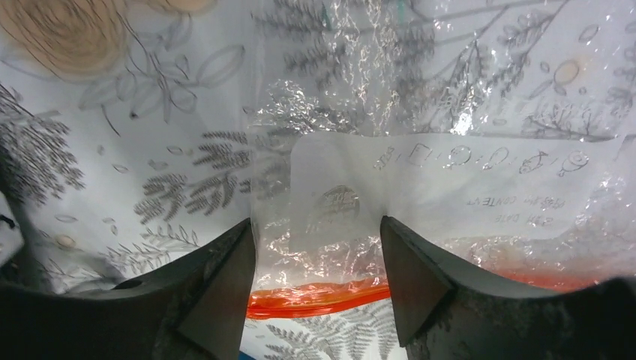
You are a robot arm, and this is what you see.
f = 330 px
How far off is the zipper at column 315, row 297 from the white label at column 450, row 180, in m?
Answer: approx. 0.091 meters
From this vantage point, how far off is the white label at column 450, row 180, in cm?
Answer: approx. 14.4 centimeters
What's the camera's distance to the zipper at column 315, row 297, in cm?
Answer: approx. 17.1 centimeters
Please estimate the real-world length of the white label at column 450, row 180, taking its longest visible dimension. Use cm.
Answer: approx. 14.1 centimeters
